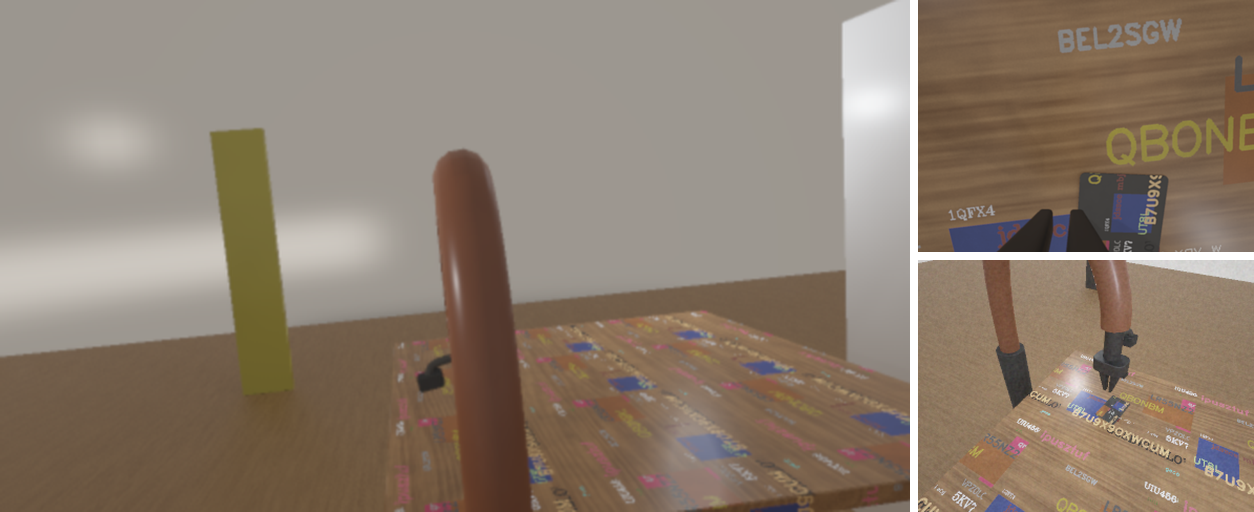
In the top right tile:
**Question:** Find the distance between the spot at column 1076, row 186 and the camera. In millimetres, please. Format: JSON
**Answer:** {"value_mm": 138}

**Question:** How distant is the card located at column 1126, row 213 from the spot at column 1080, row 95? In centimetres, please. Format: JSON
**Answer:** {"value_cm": 7.8}

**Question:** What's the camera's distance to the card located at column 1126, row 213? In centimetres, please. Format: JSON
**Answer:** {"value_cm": 14.2}

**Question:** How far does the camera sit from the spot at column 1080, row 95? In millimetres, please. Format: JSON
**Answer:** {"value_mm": 128}

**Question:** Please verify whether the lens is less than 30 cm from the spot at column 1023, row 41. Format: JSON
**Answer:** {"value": true}

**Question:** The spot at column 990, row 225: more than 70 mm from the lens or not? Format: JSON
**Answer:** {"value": true}

